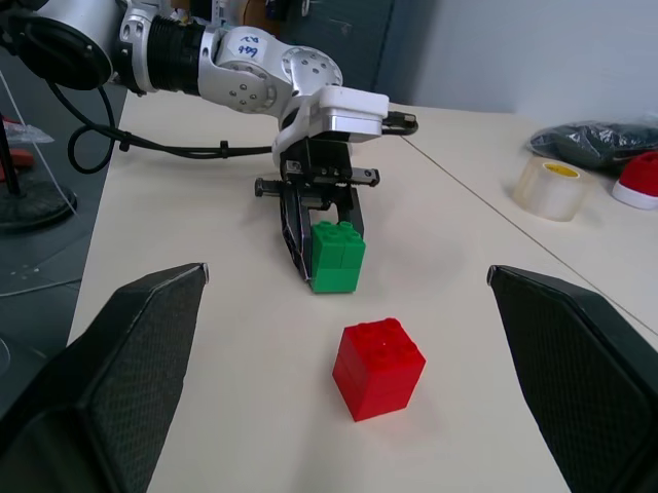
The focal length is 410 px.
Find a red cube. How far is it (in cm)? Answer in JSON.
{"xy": [380, 364], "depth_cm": 18.4}
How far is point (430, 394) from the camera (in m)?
0.22
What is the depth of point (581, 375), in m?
0.07
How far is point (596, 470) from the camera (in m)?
0.06
